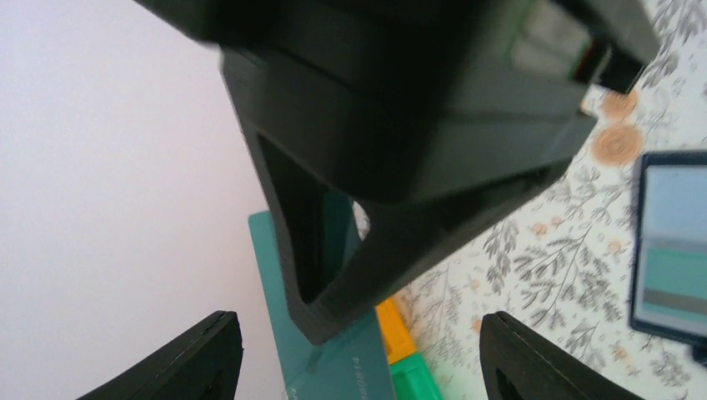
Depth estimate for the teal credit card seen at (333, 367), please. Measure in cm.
12.0 centimetres
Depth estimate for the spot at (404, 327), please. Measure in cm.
46.6 centimetres
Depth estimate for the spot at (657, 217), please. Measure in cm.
30.9 centimetres
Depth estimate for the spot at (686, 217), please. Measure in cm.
29.6 centimetres
